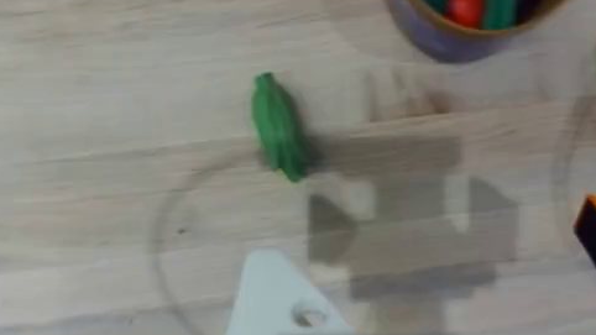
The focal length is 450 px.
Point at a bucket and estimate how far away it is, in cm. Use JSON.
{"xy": [469, 15], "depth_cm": 35.6}
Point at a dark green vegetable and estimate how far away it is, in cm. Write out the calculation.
Location: (277, 124)
Endpoints: (262, 75), (294, 181)
Apparent span = √((294 - 262)² + (181 - 75)²) = 111 px
Physical span ≈ 9.8 cm
Depth = focal length · physical span / apparent span = 450 · 9.8 / 111 = 39.7 cm
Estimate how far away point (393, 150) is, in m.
0.416
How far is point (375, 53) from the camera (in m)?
0.418
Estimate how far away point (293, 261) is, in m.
0.408
